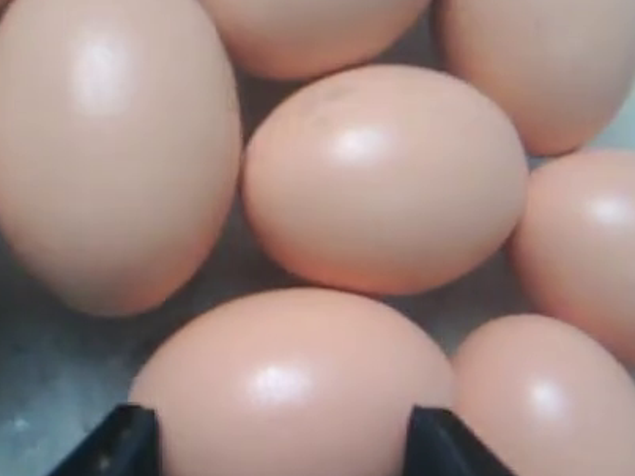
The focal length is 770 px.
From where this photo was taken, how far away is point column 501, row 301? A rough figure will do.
17 centimetres.

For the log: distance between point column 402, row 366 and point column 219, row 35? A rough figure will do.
7 centimetres.

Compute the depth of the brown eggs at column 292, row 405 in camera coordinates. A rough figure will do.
11 centimetres.

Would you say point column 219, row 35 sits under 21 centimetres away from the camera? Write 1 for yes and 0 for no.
1

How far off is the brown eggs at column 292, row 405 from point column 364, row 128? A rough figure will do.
5 centimetres.

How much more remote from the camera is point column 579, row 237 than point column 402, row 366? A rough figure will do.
3 centimetres.

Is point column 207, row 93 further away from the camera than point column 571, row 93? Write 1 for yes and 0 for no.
0

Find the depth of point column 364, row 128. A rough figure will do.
13 centimetres.

